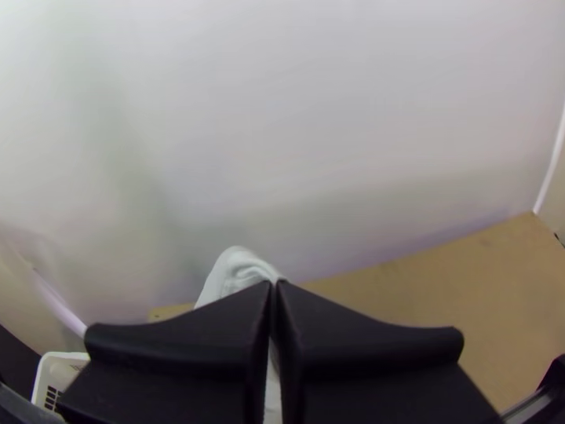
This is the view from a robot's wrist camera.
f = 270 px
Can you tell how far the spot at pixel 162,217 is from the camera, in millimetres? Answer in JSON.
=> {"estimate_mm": 524}
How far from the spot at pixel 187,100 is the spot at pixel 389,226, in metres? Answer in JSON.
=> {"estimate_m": 0.545}
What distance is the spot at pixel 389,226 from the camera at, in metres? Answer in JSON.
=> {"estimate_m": 0.654}
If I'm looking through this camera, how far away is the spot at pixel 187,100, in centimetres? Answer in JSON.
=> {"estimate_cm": 40.0}
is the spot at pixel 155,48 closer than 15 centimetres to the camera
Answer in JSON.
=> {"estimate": false}
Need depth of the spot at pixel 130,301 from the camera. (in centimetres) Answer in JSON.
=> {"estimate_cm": 65.1}
